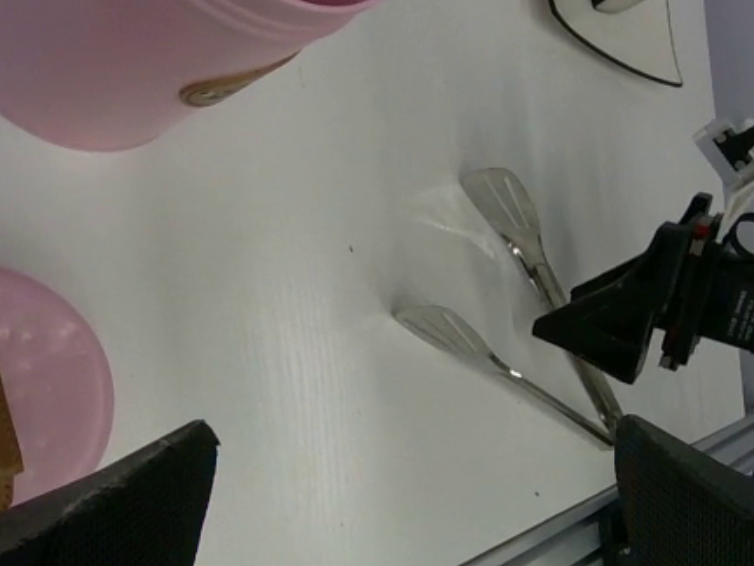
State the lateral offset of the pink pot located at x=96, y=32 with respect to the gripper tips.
9.5 cm left.

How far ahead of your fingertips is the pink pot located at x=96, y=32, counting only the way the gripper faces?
12.4 cm.

